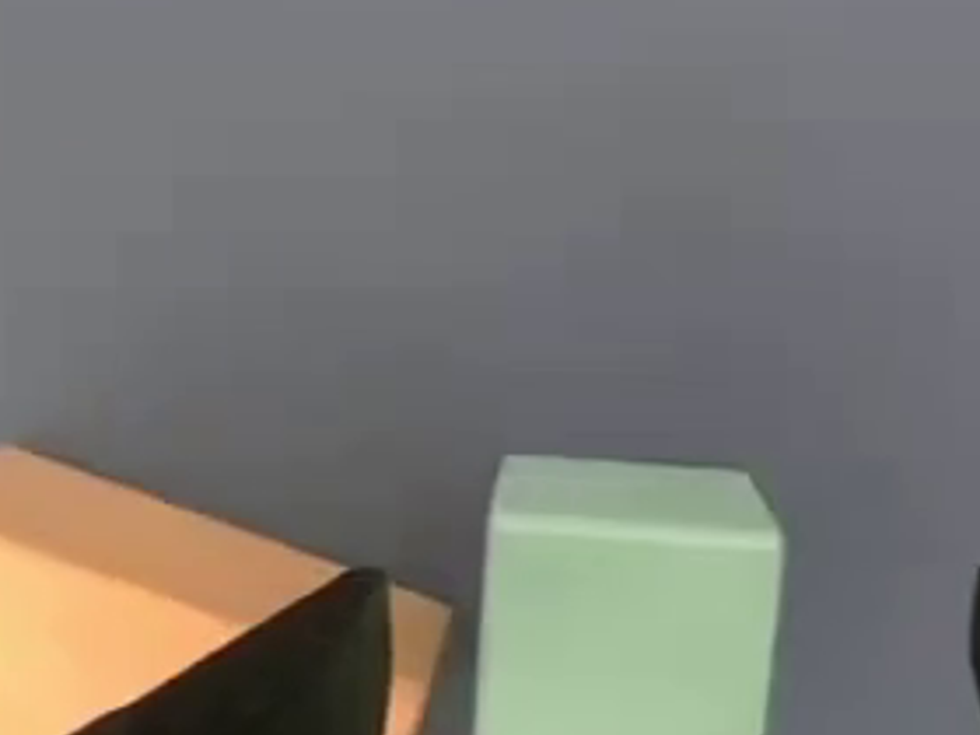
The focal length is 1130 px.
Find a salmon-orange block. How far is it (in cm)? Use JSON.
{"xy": [78, 652], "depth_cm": 11.6}
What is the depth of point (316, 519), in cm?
14.2
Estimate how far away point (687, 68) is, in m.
0.130
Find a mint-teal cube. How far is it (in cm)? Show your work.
Location: (631, 624)
Opposite edges: (480, 614), (776, 636)
Apparent size = sqrt((776 - 480)^2 + (636 - 614)^2) = 297 px
Physical size ≈ 2.9 cm
Depth = focal length * physical size / apparent size = 1130 * 2.9 / 297 = 11.0 cm
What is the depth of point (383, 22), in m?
0.130
